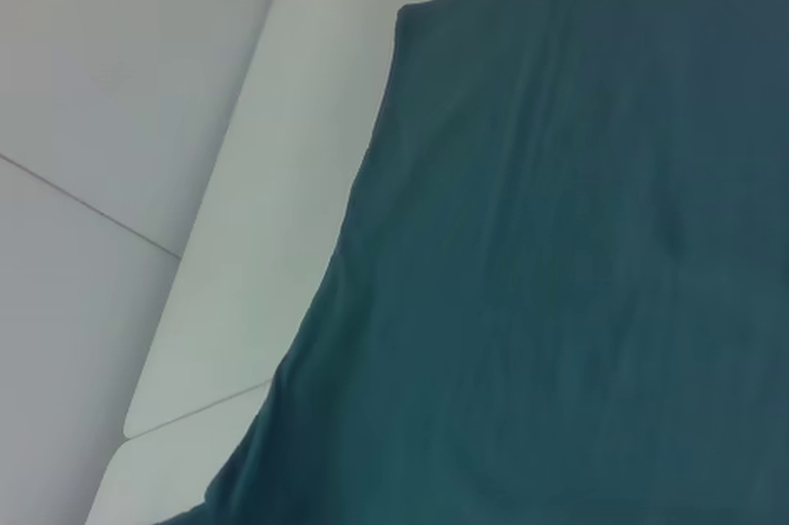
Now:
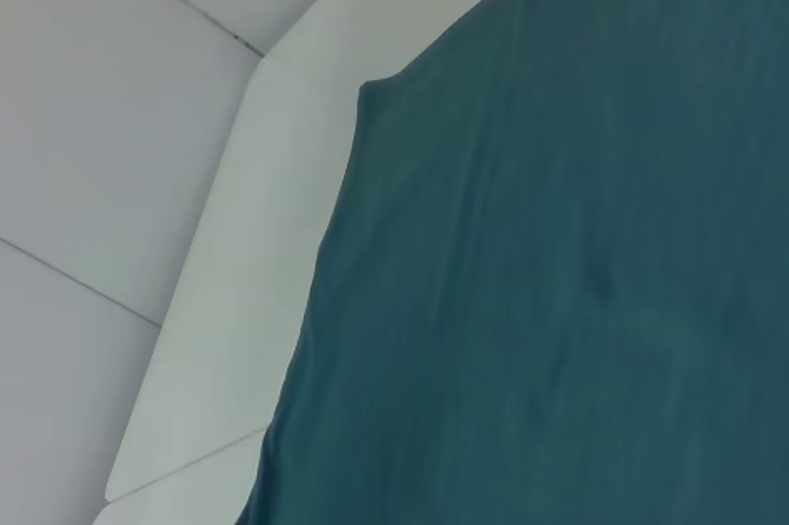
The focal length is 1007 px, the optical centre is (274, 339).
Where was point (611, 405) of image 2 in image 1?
[684, 372]
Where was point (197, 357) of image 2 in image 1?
[219, 292]
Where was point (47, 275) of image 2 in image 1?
[63, 202]
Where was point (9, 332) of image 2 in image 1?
[25, 261]
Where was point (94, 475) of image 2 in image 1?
[111, 408]
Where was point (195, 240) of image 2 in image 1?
[216, 167]
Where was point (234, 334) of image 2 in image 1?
[259, 269]
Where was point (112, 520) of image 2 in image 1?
[131, 456]
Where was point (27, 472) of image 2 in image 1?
[44, 404]
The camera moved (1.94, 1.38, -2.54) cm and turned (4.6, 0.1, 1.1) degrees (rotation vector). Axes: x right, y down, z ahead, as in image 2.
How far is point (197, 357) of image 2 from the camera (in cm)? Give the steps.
In image 1: (219, 292)
Lens distortion: small
Without the rotation = (219, 292) rotated by (-4.6, -0.1, -1.1) degrees = (217, 374)
Disparity in x = 217 - 197 = 20 px
Pixels from centre = 217 - 274 = -57 px
Depth = (focal length * move right - pixels from centre * move ahead) / disparity = (1007 * 1.94 - (-57) * (-2.54)) / 20 = (1953.58 - 144.78) / 20 = 1808.8 / 20 = 90.4 cm
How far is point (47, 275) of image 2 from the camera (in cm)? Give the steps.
In image 1: (63, 202)
Lens distortion: small
Without the rotation = (63, 202) rotated by (-4.6, -0.1, -1.1) degrees = (61, 288)
Disparity in x = 61 - 47 = 14 px
Pixels from centre = 61 - 274 = -213 px
Depth = (focal length * move right - pixels from centre * move ahead) / disparity = (1007 * 1.94 - (-213) * (-2.54)) / 14 = (1953.58 - 541.02) / 14 = 1412.56 / 14 = 100.9 cm
